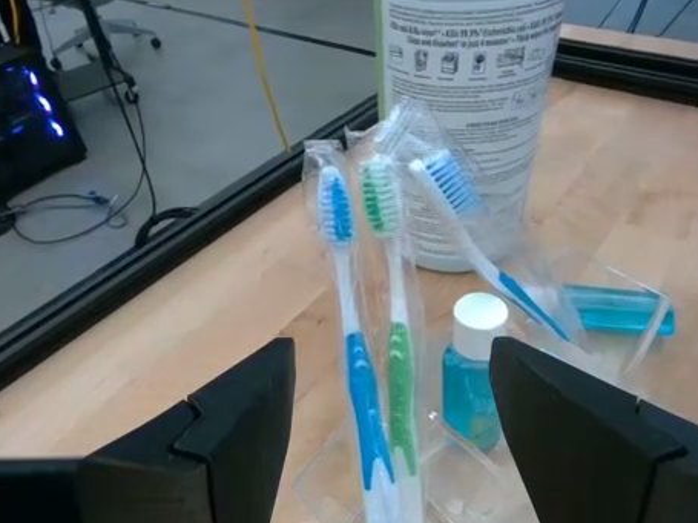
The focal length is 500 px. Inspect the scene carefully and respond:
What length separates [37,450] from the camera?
0.274m

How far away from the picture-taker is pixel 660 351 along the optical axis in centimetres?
29.0

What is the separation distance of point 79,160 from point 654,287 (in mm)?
2430

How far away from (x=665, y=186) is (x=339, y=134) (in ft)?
0.931

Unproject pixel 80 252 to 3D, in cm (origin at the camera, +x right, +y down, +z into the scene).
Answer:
(-95.2, -3.2, 174.6)

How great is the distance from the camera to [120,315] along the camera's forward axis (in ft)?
1.132

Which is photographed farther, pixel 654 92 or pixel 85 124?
pixel 85 124

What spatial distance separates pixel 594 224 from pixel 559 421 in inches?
13.40

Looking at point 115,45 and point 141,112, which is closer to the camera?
point 141,112

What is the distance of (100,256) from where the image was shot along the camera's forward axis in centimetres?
171.5

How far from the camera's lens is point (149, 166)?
7.018ft

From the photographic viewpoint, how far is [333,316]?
1.080 feet

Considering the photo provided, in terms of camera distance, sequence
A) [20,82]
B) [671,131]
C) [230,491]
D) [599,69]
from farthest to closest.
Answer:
[20,82]
[599,69]
[671,131]
[230,491]

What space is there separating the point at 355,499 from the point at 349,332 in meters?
0.104

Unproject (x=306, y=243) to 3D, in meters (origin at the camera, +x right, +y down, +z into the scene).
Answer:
(-0.033, -0.014, 0.387)

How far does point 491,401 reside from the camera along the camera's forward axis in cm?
22.5

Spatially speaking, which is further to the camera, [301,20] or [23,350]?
[301,20]

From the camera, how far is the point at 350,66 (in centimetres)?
273.4

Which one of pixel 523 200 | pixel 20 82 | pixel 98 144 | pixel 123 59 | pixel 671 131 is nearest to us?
pixel 523 200

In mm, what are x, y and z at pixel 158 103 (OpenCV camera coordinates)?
(-1000, -830, 2602)

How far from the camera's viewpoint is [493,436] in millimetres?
248

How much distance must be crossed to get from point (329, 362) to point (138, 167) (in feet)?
6.864

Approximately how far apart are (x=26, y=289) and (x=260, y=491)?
1.871 metres
